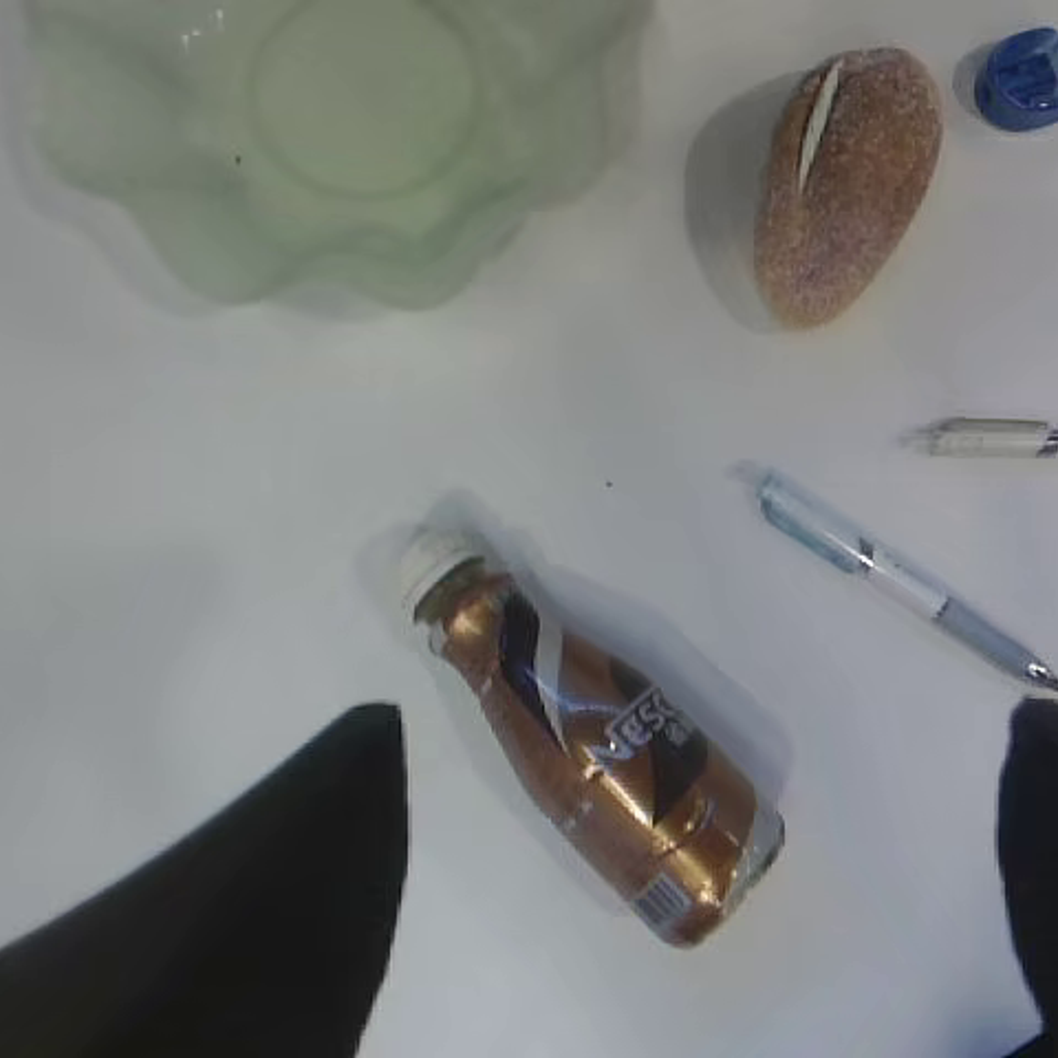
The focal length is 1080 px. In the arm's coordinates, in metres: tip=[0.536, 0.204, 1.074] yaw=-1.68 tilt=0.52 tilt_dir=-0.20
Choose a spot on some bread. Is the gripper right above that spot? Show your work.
Bread: at (856, 137)
Where the gripper would land: (655, 696)
Offset right in the picture ≈ 0.069 m
Offset up in the picture ≈ 0.197 m
Picture right, in the arm's axes = (cos(yaw), sin(yaw)) = (cos(-1.68), sin(-1.68)) = (-0.109, -0.994)
Picture up, in the arm's axes = (-sin(yaw), cos(yaw)) = (0.994, -0.109)
Move = offset right · picture right + offset up · picture up = 0.069 · (-0.109, -0.994) + 0.197 · (0.994, -0.109) = (0.188, -0.090) m
Goal = tip + move = (0.536, 0.204) + (0.188, -0.090) = (0.724, 0.114) m
Length of the move = √(0.188² + (-0.090)²) = 0.208 m
Lined up (within 0.02 m)? 0.208 ≥ 0.02, so no
